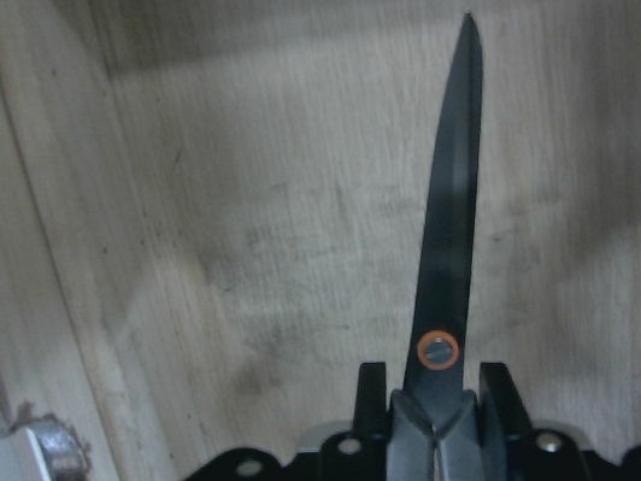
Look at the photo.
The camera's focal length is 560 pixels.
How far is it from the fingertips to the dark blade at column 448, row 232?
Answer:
5.3 cm
